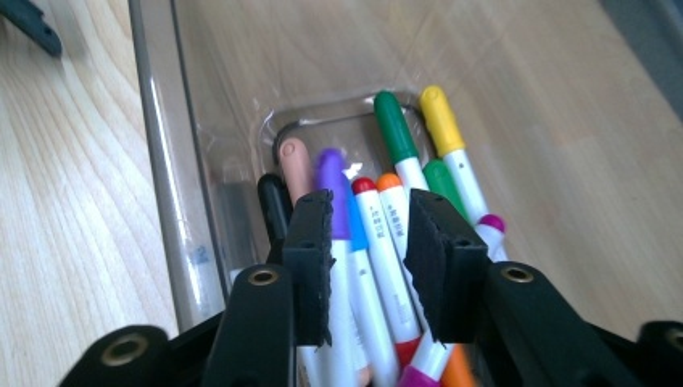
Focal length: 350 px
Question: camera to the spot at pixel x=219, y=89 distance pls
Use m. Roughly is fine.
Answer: Approximately 0.22 m

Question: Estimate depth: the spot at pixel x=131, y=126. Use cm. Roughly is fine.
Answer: Approximately 21 cm

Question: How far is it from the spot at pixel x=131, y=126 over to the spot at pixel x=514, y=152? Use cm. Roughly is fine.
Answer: Approximately 25 cm

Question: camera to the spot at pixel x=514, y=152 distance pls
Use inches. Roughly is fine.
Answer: Approximately 9 in

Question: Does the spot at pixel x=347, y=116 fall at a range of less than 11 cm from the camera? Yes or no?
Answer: No

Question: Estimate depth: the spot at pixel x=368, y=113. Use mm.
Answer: Approximately 231 mm

